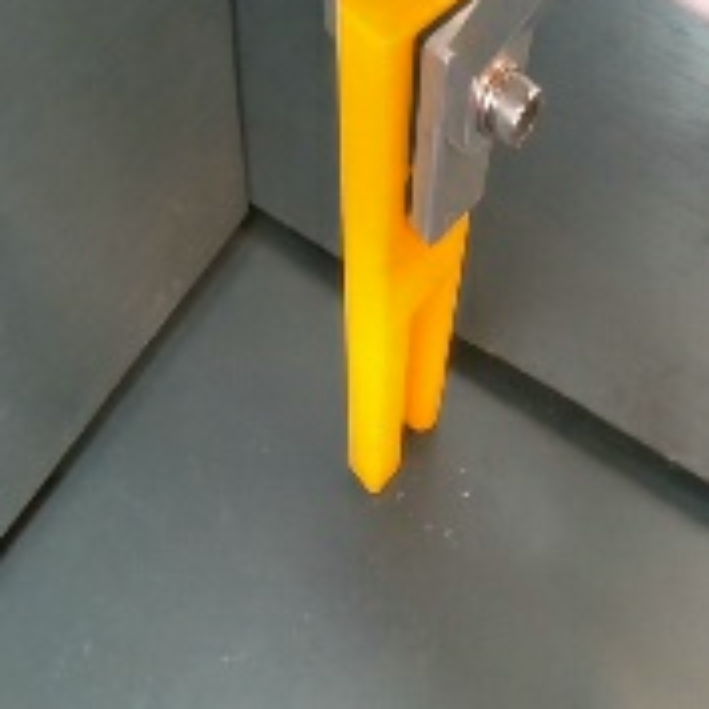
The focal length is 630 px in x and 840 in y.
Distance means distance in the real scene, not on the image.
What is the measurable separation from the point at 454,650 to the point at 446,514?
36 mm

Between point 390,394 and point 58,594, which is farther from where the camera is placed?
point 58,594

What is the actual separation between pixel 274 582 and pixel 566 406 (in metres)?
0.12

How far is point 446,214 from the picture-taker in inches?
5.59

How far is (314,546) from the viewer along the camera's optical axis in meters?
0.23

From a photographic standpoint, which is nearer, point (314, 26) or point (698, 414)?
point (698, 414)

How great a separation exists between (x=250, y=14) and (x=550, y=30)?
13.6 centimetres

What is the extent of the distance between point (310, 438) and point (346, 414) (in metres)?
0.02

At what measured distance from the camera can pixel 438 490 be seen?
235 millimetres

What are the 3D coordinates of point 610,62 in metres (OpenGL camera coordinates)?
(0.094, 0.080, -0.221)

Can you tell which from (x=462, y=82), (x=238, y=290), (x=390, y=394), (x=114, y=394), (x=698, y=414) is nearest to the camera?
(x=462, y=82)

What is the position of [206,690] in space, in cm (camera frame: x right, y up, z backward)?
(-4.8, -8.1, -20.9)

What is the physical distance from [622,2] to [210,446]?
19.8 cm

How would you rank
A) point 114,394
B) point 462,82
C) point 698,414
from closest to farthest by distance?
point 462,82 → point 698,414 → point 114,394

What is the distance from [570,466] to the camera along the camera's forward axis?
9.32 inches

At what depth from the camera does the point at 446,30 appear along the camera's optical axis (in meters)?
0.11

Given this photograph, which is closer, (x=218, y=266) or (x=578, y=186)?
(x=578, y=186)

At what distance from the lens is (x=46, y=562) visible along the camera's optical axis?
23.0 centimetres

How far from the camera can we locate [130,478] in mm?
243

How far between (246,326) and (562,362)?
0.13 m

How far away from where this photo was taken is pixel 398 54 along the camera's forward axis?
120 millimetres

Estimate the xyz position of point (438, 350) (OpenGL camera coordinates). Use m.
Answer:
(0.029, 0.001, -0.213)

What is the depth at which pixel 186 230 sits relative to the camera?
0.27 meters
